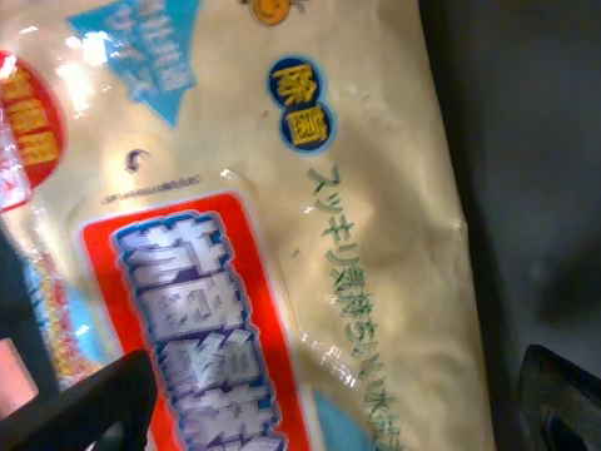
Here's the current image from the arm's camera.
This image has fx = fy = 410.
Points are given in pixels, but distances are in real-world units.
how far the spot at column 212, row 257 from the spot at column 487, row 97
7.2 cm
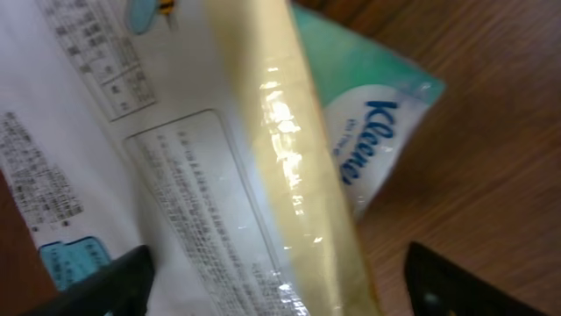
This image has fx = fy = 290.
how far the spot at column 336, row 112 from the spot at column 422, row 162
4.7 cm
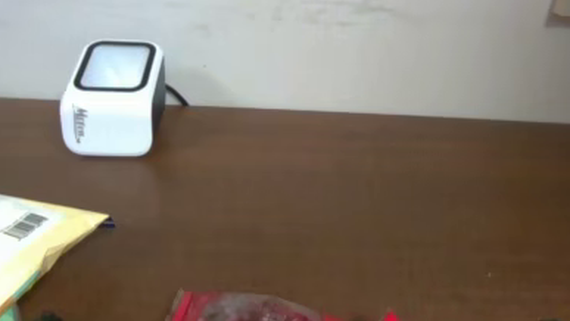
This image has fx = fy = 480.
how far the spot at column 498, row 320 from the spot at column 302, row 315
14.5 cm
